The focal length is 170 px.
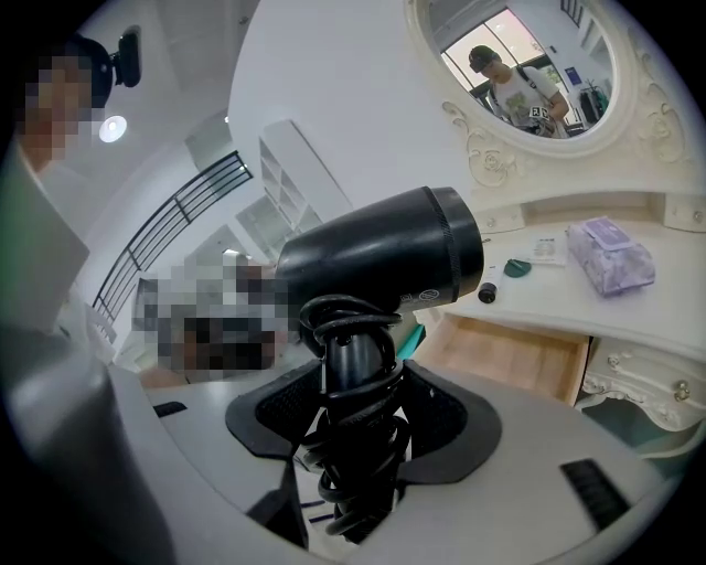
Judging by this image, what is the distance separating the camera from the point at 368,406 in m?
0.072

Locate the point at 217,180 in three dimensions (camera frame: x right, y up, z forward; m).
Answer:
(-2.530, 1.794, 2.212)

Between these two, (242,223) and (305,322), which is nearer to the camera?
(305,322)

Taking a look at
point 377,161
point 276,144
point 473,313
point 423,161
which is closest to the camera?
point 473,313

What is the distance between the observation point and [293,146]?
94.5 cm

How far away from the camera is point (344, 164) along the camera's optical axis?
90.2 centimetres

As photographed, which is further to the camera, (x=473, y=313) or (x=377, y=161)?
(x=377, y=161)

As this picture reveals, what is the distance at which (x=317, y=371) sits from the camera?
3.45 inches

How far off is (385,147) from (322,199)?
578mm

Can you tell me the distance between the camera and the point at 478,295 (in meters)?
0.265

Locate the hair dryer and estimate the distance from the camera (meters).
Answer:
[381,259], 0.080 meters

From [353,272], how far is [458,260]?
0.171ft

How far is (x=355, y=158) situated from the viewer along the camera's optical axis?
80.3 centimetres

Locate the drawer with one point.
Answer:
(513, 354)

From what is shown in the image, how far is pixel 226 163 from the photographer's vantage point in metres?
2.225

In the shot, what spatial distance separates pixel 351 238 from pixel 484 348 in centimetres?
42.1

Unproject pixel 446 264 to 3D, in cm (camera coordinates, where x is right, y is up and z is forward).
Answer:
(4.2, 0.7, 7.4)

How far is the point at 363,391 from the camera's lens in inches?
2.87

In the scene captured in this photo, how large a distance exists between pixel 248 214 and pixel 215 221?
0.596m
